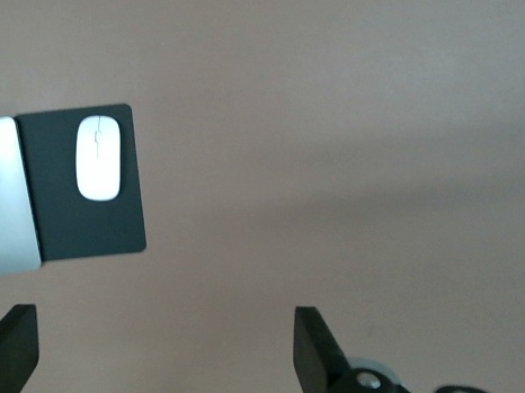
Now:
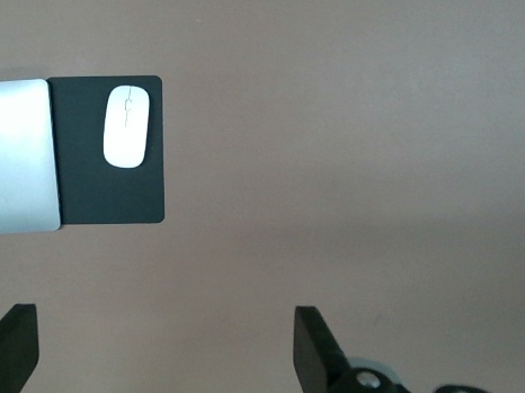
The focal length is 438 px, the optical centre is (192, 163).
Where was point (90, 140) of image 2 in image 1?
[64, 174]
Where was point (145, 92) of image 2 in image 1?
[115, 121]
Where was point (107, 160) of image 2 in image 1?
[82, 194]
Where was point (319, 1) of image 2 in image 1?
[285, 13]
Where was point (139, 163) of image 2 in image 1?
[115, 195]
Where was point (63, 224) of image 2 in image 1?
[44, 262]
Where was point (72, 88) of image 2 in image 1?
[41, 123]
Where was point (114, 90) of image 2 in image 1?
[83, 122]
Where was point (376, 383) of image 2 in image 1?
on the gripper
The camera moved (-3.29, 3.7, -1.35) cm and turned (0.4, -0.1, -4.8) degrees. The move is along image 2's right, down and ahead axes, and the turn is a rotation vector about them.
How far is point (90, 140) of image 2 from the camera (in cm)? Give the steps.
In image 1: (64, 174)
Lens distortion: small
Corrected for the turn = (64, 174) rotated by (-0.4, 0.1, 4.8) degrees = (64, 166)
Disparity in x = 64 − 90 = -26 px
Pixels from centre = 64 − 192 = -128 px
Depth = (focal length × move right − pixels from centre × move ahead) / disparity = (438 × (-3.29) − (-128) × (-1.35)) / (-26) = (-1441.02 − 172.8) / (-26) = -1613.82 / (-26) = 62.1 cm
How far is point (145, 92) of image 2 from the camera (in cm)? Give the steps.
In image 1: (115, 121)
Lens distortion: small
Corrected for the turn = (115, 121) rotated by (-0.4, 0.1, 4.8) degrees = (119, 118)
Disparity in x = 119 − 145 = -26 px
Pixels from centre = 119 − 192 = -73 px
Depth = (focal length × move right − pixels from centre × move ahead) / disparity = (438 × (-3.29) − (-73) × (-1.35)) / (-26) = (-1441.02 − 98.55) / (-26) = -1539.57 / (-26) = 59.2 cm
